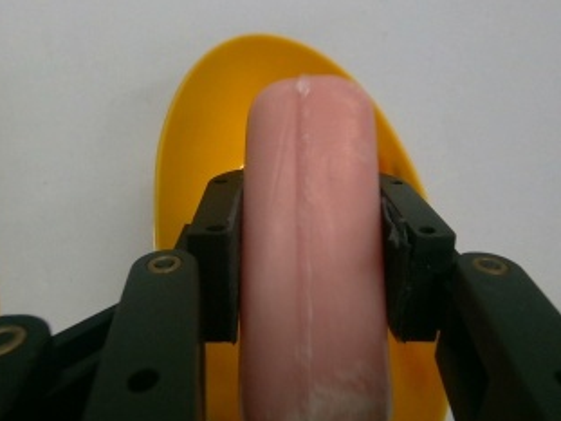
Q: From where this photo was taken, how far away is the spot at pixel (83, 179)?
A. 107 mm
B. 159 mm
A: B. 159 mm
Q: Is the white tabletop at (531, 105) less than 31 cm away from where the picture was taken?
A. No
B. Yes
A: B. Yes
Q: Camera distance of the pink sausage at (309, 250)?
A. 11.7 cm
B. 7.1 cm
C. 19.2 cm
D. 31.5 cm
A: B. 7.1 cm
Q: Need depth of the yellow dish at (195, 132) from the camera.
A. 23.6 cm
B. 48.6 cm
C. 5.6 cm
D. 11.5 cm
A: D. 11.5 cm
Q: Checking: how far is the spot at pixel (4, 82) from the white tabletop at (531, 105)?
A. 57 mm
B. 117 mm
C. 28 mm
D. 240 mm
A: D. 240 mm
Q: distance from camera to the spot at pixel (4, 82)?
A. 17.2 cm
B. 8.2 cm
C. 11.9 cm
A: A. 17.2 cm
